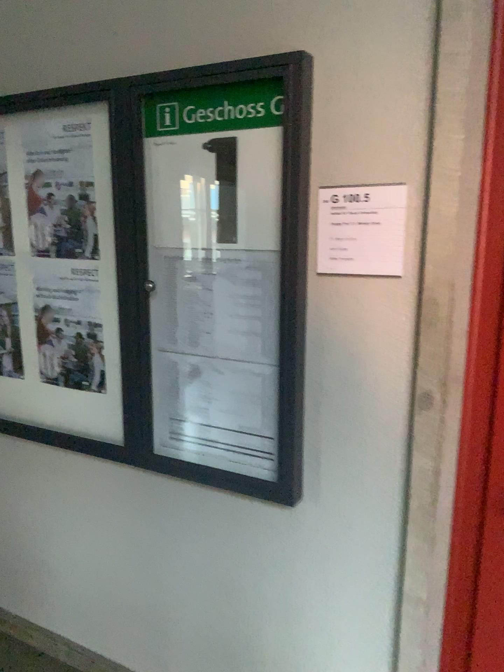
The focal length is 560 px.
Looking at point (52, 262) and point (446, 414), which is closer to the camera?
point (446, 414)

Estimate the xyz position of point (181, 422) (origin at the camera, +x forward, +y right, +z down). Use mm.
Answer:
(1677, -209, 282)

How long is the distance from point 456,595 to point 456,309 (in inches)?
29.4

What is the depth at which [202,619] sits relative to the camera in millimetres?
1782

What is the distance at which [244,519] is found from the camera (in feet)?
5.37

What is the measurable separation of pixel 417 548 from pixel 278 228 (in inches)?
33.8

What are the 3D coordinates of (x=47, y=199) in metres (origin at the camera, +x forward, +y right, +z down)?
(1.79, -0.65, -0.41)

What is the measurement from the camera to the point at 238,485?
1561mm

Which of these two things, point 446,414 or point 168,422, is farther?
point 168,422

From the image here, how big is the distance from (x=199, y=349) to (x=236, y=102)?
0.67 meters

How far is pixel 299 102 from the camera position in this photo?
130 cm

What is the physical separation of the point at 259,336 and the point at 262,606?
2.68ft

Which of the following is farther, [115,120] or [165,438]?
[165,438]

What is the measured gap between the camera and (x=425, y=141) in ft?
4.03

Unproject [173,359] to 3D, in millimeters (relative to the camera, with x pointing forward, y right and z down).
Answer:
(1650, -229, 92)

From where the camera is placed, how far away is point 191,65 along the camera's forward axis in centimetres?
146

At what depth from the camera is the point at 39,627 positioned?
7.15 feet

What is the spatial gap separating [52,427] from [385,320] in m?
1.25

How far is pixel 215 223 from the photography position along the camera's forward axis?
4.99 feet

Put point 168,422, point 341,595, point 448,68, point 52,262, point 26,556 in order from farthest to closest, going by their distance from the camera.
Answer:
point 26,556 > point 52,262 > point 168,422 > point 341,595 > point 448,68

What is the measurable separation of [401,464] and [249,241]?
2.25 feet

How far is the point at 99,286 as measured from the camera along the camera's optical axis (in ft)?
5.76

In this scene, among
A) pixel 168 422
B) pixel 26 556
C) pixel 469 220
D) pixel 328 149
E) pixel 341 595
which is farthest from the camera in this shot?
pixel 26 556
